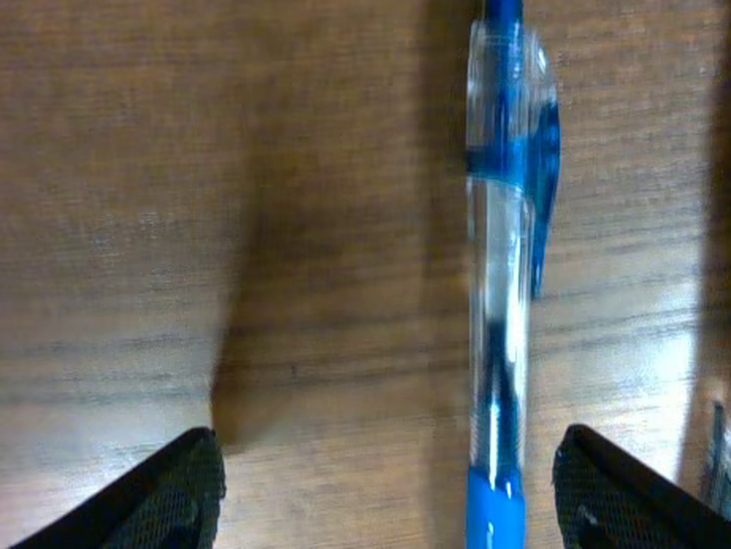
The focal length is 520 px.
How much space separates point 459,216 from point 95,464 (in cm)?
8.5

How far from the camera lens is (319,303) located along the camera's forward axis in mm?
96

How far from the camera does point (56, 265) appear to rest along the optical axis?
93mm

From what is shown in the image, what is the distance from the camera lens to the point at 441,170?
0.295ft

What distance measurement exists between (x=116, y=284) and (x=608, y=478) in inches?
3.40

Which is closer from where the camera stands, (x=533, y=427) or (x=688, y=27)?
(x=688, y=27)

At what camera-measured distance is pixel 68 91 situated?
3.35 inches

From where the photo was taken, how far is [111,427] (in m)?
0.10

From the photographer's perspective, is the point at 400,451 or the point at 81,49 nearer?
the point at 81,49

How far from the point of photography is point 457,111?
3.43 inches

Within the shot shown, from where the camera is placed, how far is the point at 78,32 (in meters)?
0.08

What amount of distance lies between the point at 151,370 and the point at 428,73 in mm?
74

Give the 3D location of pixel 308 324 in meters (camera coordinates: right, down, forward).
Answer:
(-0.011, 0.009, 0.097)

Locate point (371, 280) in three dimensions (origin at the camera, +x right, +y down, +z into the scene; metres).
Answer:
(0.001, 0.001, 0.095)

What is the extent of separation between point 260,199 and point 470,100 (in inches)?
1.53

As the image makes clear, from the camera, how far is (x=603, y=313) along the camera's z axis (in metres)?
0.10

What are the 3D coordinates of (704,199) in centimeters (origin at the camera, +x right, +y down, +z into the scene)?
(6.4, -1.4, 9.3)

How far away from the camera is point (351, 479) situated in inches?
4.22

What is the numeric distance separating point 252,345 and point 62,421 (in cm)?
4.0

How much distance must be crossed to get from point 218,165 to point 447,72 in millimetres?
42
